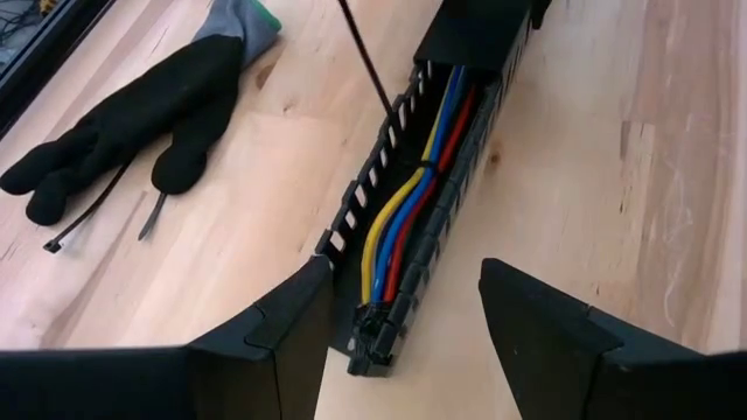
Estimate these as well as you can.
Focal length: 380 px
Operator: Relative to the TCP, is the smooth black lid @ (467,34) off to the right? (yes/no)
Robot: Yes
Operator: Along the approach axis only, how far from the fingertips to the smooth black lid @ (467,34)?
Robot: 132mm
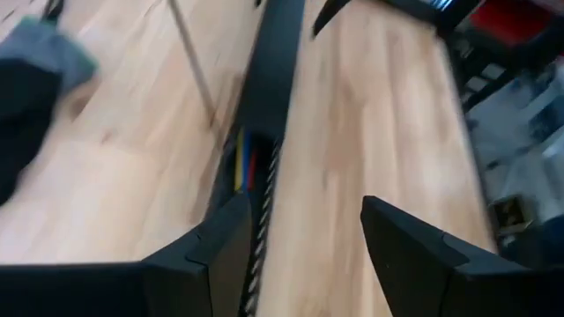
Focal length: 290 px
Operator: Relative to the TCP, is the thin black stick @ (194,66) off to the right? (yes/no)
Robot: No
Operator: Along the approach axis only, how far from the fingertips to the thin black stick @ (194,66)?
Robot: 256mm
